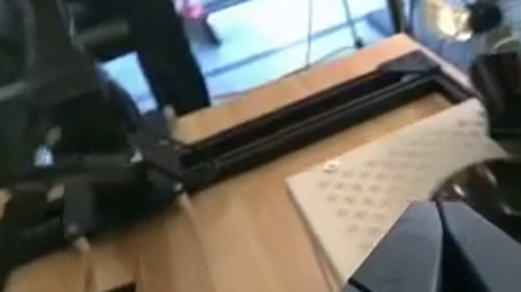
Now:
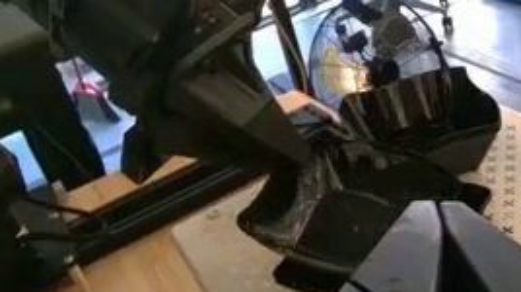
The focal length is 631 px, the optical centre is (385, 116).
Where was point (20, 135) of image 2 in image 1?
[133, 57]
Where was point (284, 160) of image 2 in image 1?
moved
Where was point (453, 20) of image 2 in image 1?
out of view
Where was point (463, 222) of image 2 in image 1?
on the gripper
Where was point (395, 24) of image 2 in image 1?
out of view
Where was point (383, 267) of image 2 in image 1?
on the gripper
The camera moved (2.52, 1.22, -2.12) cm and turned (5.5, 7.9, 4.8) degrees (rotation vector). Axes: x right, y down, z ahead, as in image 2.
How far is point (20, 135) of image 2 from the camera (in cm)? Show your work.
Match in image 1: (133, 57)
Lens distortion: small
Without the rotation = (133, 57) rotated by (-5.5, -7.9, -4.8) degrees = (25, 142)
Shift in y = 142 - 135 = 7 px, too small to triangulate
Estimated depth ≈ 105.8 cm
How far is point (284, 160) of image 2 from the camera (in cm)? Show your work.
Match in image 1: it moved, so can't triangulate
Estimated depth ≈ 32.6 cm
